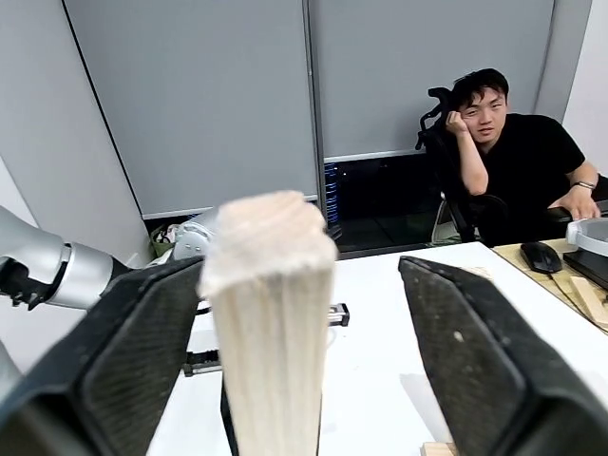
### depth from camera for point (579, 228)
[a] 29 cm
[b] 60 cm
b

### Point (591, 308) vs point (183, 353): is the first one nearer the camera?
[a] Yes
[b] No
b

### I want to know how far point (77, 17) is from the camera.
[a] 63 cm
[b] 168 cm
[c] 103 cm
c

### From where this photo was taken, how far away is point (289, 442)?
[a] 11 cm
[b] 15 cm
a

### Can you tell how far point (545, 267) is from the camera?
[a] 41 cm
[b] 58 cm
b

